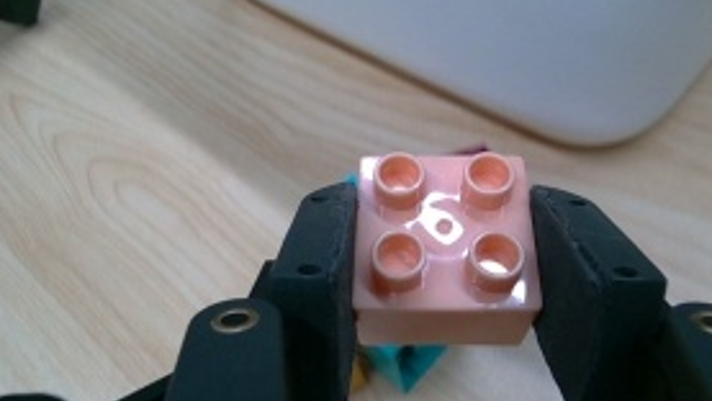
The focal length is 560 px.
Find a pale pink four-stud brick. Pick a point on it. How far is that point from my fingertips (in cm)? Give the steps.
Where the fingertips would meet: at (441, 245), depth ≈ 11.2 cm
Pale pink four-stud brick: at (445, 253), depth ≈ 10.0 cm
Ahead = object depth − fingertip depth = 10.0 − 11.2 = -1.2 cm
Right of the fingertips ≈ 0.0 cm
Down from the fingertips ≈ 0.1 cm
Total distance = √(ahead² + right² + down²) = √((-1.2)² + 0.0² + 0.1²) = 1.2 cm
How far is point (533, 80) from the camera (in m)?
0.189
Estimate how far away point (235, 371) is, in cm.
6.1
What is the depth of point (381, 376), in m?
0.171
